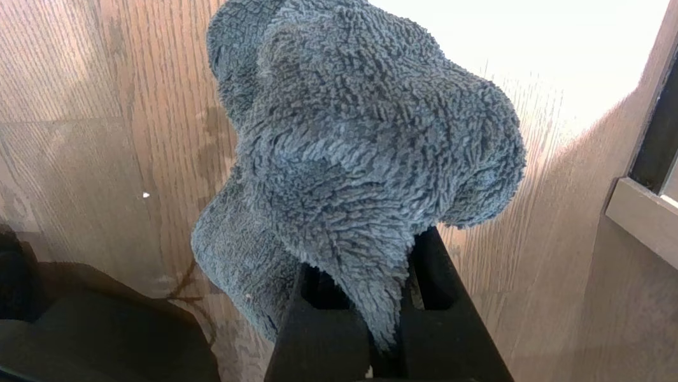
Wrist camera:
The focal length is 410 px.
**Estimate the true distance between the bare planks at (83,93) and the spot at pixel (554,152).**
0.560 m.

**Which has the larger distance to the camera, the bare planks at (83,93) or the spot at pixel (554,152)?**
The spot at pixel (554,152).

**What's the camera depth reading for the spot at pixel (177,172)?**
0.467 m.

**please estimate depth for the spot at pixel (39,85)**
0.401 m.

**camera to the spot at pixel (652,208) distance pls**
0.512 m.

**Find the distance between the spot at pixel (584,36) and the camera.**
0.474 m.

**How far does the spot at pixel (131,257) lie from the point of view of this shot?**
0.509 m.

